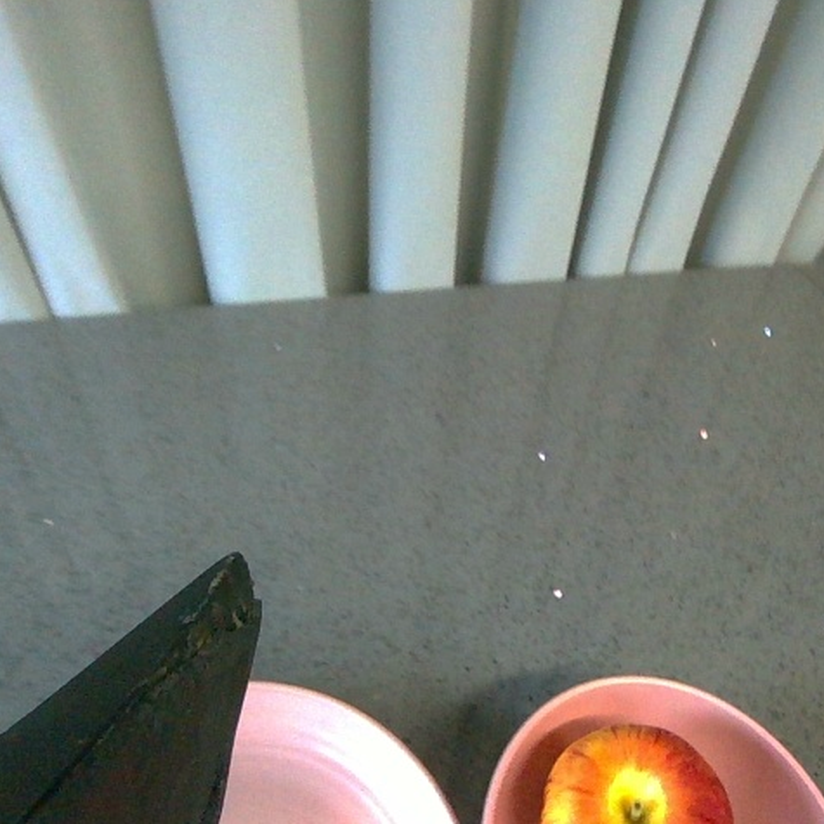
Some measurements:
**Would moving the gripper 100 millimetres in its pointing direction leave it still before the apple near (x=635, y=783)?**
Nope.

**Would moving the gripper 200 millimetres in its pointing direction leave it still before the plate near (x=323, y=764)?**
Nope.

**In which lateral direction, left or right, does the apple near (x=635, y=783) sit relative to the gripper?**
Right.

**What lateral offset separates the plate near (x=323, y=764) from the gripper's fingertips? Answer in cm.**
Left: 6.9 centimetres.

